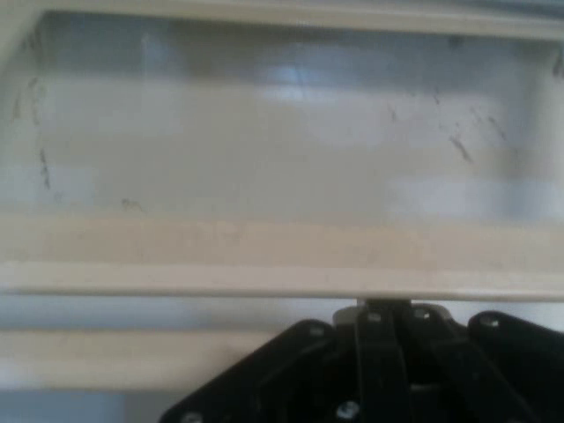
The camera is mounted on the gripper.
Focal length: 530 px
closer one (pixel (18,206), pixel (515,35))	Pixel (18,206)
measured depth of pixel (133,94)	348 mm
depth to pixel (382,109)	361 mm
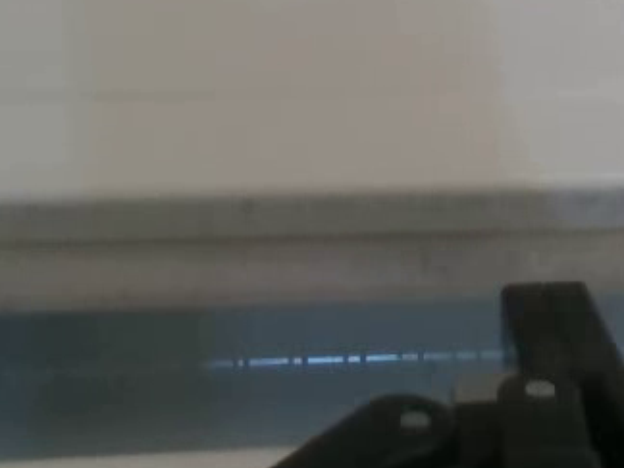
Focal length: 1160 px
measured depth of pixel (494,27)	224 mm
depth to pixel (106,436)	481 mm
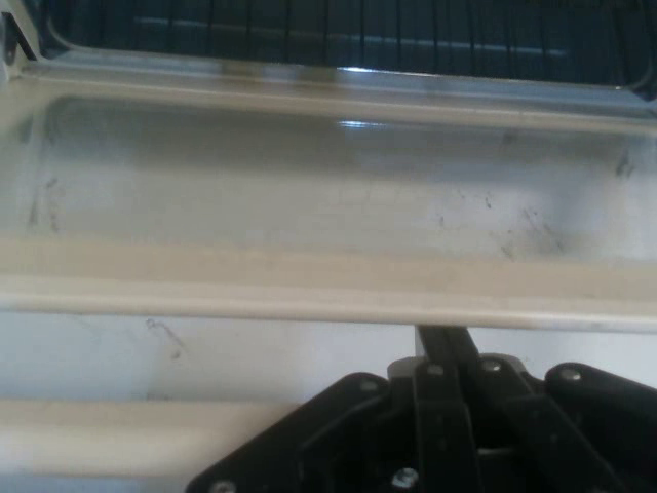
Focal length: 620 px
measured depth of pixel (182,29)	410 mm
depth to pixel (417,99)	405 mm
